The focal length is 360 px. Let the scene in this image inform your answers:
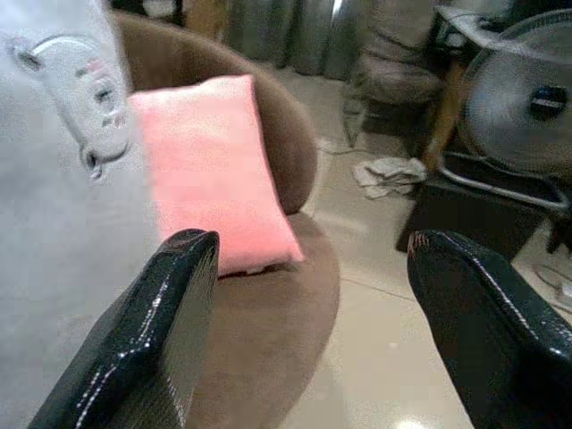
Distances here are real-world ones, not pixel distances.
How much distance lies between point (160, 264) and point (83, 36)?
178 mm

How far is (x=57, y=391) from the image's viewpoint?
0.184 ft

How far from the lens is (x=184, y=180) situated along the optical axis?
60.6 cm

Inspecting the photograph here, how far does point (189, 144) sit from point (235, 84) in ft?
0.55

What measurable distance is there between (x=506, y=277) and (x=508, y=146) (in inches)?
49.13

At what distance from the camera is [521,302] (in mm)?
65

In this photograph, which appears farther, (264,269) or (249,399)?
(264,269)

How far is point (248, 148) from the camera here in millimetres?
653

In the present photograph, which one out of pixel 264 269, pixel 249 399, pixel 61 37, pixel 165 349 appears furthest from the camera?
pixel 264 269

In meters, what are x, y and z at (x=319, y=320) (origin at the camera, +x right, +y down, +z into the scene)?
(0.059, 0.191, 0.632)

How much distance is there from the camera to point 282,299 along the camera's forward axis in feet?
2.06

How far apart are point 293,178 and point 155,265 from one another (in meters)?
0.72

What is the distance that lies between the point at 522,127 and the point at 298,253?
0.86 metres

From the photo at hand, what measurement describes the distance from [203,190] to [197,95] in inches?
7.76

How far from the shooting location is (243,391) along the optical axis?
0.50 meters

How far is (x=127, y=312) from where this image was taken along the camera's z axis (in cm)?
6.1

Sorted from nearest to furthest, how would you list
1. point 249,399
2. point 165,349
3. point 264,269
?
point 165,349 → point 249,399 → point 264,269

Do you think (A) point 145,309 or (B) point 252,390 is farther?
(B) point 252,390

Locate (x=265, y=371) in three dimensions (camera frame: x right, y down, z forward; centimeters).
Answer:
(-2.9, 23.5, 53.2)

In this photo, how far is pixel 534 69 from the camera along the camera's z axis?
102.0cm

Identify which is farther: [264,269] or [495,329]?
[264,269]

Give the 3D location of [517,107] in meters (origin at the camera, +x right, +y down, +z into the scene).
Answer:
(0.676, -0.299, 1.057)

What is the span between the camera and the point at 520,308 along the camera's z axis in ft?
0.21
